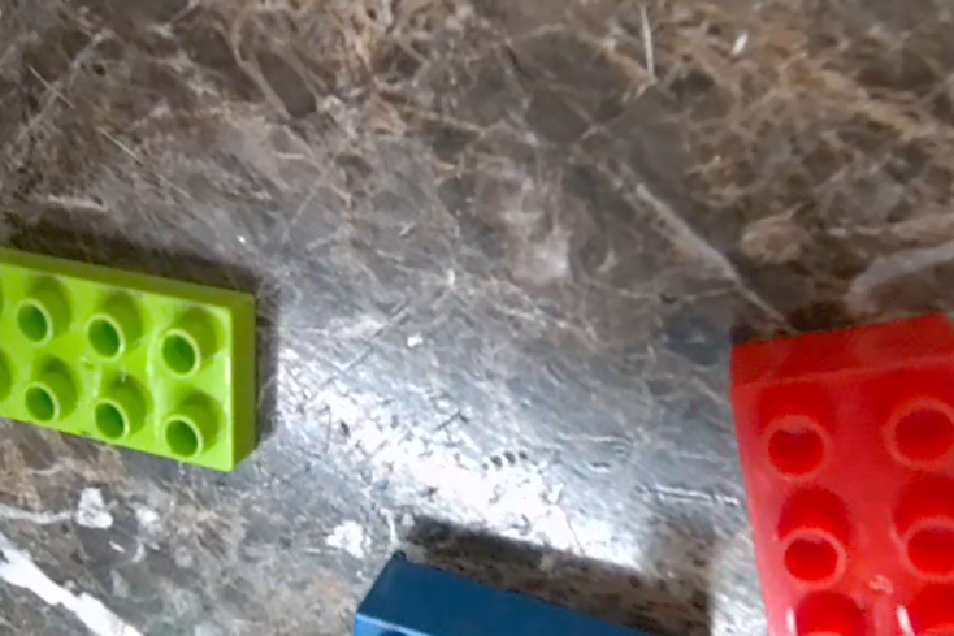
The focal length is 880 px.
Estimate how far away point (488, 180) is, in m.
0.148
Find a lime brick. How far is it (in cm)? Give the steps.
Position in the image: (113, 357)
Edges: (86, 436), (118, 269)
Size in pixels = sqrt((118 - 86)^2 + (436 - 269)^2) = 170 px
Physical size ≈ 3.2 cm
Distance = focal length * physical size / size in pixels = 880 * 3.2 / 170 = 16.6 cm
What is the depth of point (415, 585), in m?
0.169
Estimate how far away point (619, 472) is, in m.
0.158
